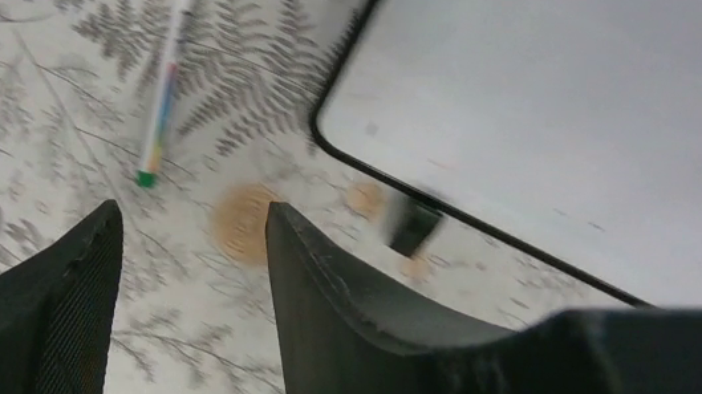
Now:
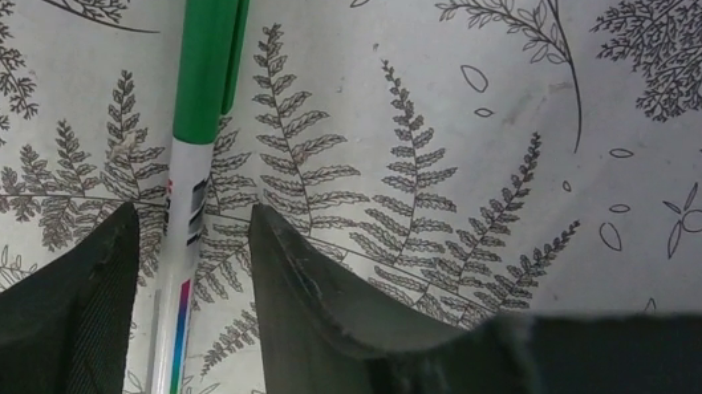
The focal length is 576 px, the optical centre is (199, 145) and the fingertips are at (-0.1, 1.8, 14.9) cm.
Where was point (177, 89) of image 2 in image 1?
out of view
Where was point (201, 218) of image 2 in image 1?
[184, 43]
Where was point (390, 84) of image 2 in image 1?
out of view
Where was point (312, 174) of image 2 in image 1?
[243, 23]
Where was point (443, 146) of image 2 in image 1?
[308, 12]
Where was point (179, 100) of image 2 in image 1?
out of view
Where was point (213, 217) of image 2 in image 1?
[191, 44]
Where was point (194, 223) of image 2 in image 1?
[180, 43]
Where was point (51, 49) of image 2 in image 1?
out of view
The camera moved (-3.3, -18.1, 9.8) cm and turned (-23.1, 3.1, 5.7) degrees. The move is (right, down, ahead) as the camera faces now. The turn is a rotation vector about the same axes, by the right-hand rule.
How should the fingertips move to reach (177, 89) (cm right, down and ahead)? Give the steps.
Same point in image 1: out of view, so can't triangulate
Depth by eye ≈ 13.5 cm
Right of the camera = (x - centre x) · depth / focal length = (177 - 199) · 13.5 / 576 = -0.5 cm
Down from the camera = (y - centre y) · depth / focal length = (89 - 145) · 13.5 / 576 = -1.3 cm
From the fingertips = (right, down, depth) - fingertips = (-0.5, -1.3, 13.5) - (-0.1, 1.8, 14.9) = (-0.4, -3.1, -1.4) cm
Between the fingers? no
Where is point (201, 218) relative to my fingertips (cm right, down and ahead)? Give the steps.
Same point in image 1: (184, 43)
Lens distortion: small
Without the rotation = (184, 43) rotated by (23.1, -3.1, -5.7) degrees = (122, -227)
Parallax in y = -227 - 218 = -445 px
Pixels from centre = -227 - 145 = -372 px
Depth = (focal length · move down - pixels from centre · move ahead) / parallax = (576 · (-18.1) - (-372) · 9.8) / (-445) = (-10425.6 - (-3645.6)) / (-445) = -6780 / (-445) = 15.2 cm
Right of the camera = (x - centre x) · depth / focal length = (201 - 199) · 15.2 / 576 = 0.1 cm
Down from the camera = (y - centre y) · depth / focal length = (218 - 145) · 15.2 / 576 = 1.9 cm
From the fingertips = (right, down, depth) - fingertips = (0.1, 1.9, 15.2) - (-0.1, 1.8, 14.9) = (0.2, 0.1, 0.3) cm
Between the fingers? yes
